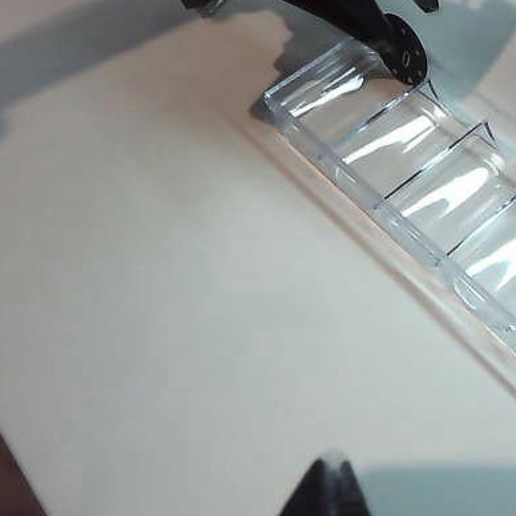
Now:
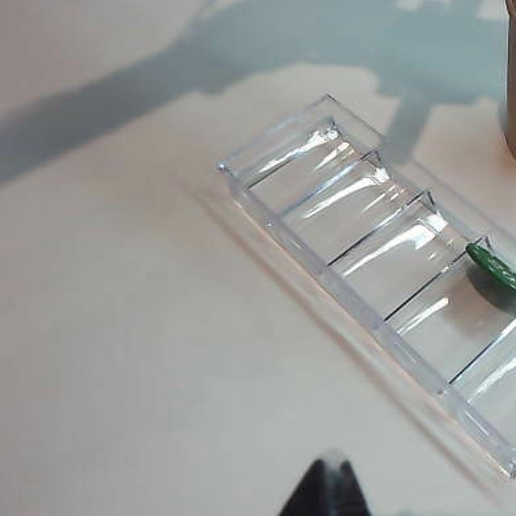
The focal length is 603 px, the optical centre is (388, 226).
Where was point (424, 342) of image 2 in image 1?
[490, 278]
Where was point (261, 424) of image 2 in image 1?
[318, 359]
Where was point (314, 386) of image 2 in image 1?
[372, 322]
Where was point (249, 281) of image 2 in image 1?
[301, 214]
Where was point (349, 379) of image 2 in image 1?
[408, 315]
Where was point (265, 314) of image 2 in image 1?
[319, 248]
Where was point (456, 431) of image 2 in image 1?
out of view
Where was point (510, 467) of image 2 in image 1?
out of view
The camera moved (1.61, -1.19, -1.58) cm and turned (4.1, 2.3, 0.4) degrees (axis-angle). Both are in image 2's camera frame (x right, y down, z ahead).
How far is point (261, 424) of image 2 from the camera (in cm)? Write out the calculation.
In image 1: (318, 359)
Lens distortion: small
Corrected for the turn = (318, 359) rotated by (-4.1, -2.3, -0.4) degrees = (293, 407)
Disparity in x = 293 - 261 = 32 px
Pixels from centre = 293 - 388 = -95 px
Depth = (focal length × move right - pixels from centre × move ahead) / disparity = (603 × 1.61 - (-95) × (-1.58)) / 32 = (970.83 - 150.1) / 32 = 820.73 / 32 = 25.6 cm
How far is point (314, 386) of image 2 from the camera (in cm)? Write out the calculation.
In image 1: (372, 322)
Lens distortion: small
Corrected for the turn = (372, 322) rotated by (-4.1, -2.3, -0.4) degrees = (348, 367)
Disparity in x = 348 - 314 = 34 px
Pixels from centre = 348 - 388 = -40 px
Depth = (focal length × move right - pixels from centre × move ahead) / disparity = (603 × 1.61 - (-40) × (-1.58)) / 34 = (970.83 - 63.2) / 34 = 907.63 / 34 = 26.7 cm
